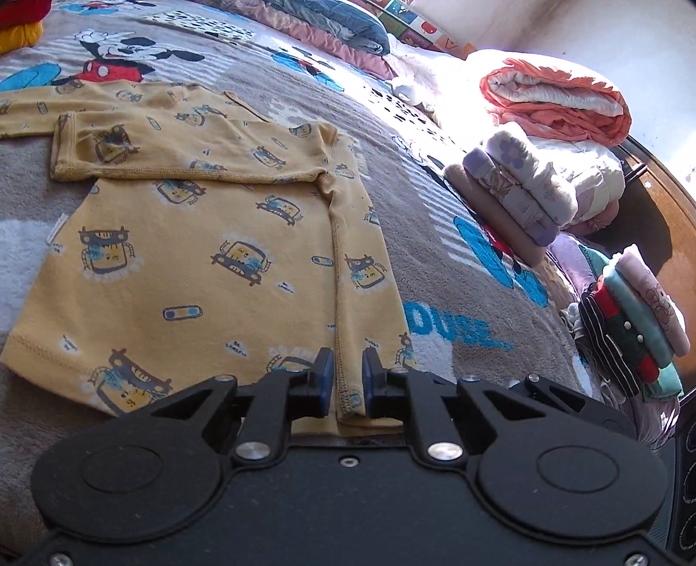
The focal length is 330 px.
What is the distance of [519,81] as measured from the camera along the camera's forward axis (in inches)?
30.25

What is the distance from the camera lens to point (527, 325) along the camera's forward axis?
35.2 centimetres

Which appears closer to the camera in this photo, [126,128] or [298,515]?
[298,515]

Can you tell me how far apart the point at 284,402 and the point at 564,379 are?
0.386 meters

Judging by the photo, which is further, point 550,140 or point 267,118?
point 550,140

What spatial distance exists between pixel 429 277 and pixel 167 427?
10.19 inches

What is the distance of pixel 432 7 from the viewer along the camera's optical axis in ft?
4.106

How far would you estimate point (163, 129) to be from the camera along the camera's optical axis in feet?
0.655

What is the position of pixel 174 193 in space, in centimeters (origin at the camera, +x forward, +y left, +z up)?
(17.9, 11.1, 5.5)

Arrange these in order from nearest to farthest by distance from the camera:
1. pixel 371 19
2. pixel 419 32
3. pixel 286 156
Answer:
pixel 286 156
pixel 371 19
pixel 419 32

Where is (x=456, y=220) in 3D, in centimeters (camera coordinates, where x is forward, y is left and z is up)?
(43.6, -15.0, 8.6)

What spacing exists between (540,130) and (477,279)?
29.59 inches

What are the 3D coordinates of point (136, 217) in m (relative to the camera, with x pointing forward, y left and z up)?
(0.152, 0.120, 0.036)

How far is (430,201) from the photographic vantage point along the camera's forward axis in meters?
0.434

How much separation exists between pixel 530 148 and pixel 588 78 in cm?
63.8

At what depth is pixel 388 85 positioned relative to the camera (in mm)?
1079

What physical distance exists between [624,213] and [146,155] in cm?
126.6

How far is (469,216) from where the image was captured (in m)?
0.489

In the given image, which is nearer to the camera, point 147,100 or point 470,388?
point 470,388

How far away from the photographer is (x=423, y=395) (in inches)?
3.37

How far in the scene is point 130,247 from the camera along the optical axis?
0.140 metres

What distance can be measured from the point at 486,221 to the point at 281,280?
0.459 m

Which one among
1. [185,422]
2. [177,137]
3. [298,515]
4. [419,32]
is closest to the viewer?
[298,515]
